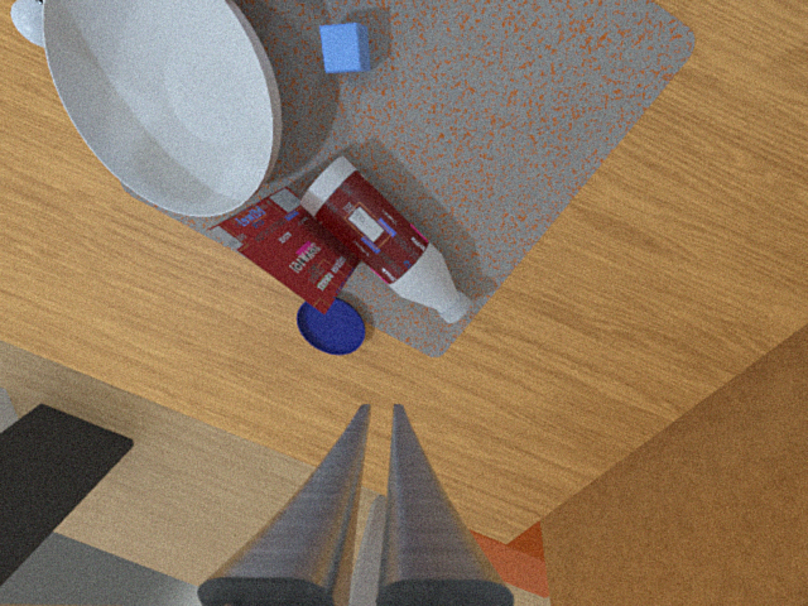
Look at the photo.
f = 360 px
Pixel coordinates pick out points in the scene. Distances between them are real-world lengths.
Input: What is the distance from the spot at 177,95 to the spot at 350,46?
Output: 6.7 inches
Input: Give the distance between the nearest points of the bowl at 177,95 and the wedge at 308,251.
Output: 0.2 inches
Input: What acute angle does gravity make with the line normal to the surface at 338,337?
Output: 1 deg
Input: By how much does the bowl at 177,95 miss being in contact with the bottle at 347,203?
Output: 1.2 inches
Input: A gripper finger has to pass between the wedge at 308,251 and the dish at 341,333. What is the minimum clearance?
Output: 1.5 inches
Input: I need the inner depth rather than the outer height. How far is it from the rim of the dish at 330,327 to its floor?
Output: 0.4 inches
